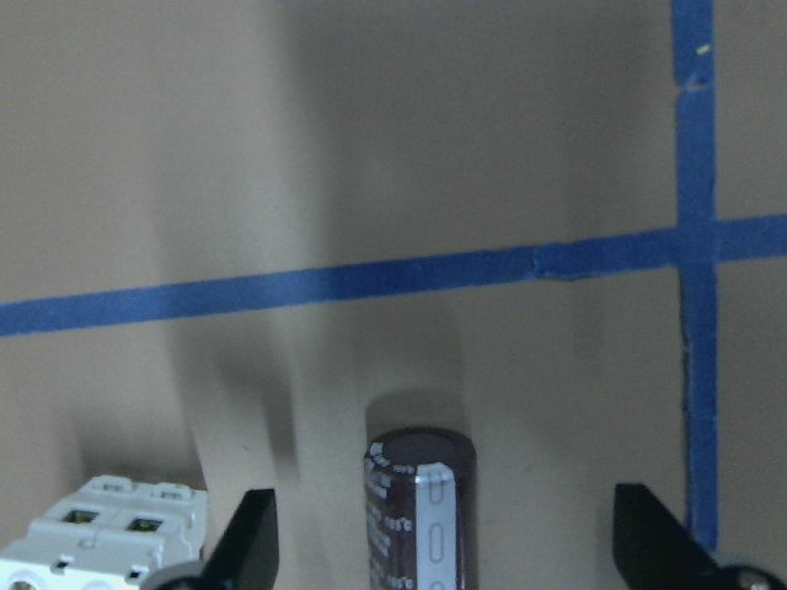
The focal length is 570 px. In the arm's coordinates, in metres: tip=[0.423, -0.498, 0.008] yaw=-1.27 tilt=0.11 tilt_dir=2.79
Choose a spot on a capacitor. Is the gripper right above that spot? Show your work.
Capacitor: pixel (418, 504)
Spot straight below the gripper: (440, 501)
Gap right in the image ≈ -0.005 m
Gap up in the image ≈ 0.010 m
Image right, in the arm's axes = (cos(yaw), sin(yaw)) = (cos(-1.27), sin(-1.27)) = (0.296, -0.955)
Image up, in the arm's axes = (-sin(yaw), cos(yaw)) = (0.955, 0.296)
Move = gap right * image right + gap up * image up = -0.005 * (0.296, -0.955) + 0.010 * (0.955, 0.296) = (0.008, 0.008) m
New position = tip + move = (0.423, -0.498) + (0.008, 0.008) = (0.431, -0.490) m
Length of the move = sqrt(0.008^2 + 0.008^2) = 0.011 m
Lined up (within 0.02 m)? 0.011 < 0.02, so yes
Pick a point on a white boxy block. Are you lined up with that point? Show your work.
White boxy block: pixel (100, 535)
Spot straight below the gripper: (440, 501)
Gap right in the image ≈ -0.087 m
Gap up in the image ≈ 0.001 m
Image right, in the arm's axes = (cos(yaw), sin(yaw)) = (cos(-1.27), sin(-1.27)) = (0.296, -0.955)
Image up, in the arm's axes = (-sin(yaw), cos(yaw)) = (0.955, 0.296)
Move = gap right * image right + gap up * image up = -0.087 * (0.296, -0.955) + 0.001 * (0.955, 0.296) = (-0.025, 0.083) m
New position = tip + move = (0.423, -0.498) + (-0.025, 0.083) = (0.398, -0.415) m
Length of the move = sqrt((-0.025)^2 + 0.083^2) = 0.087 m
Lined up (within 0.02 m)? 0.087 >= 0.02, so no
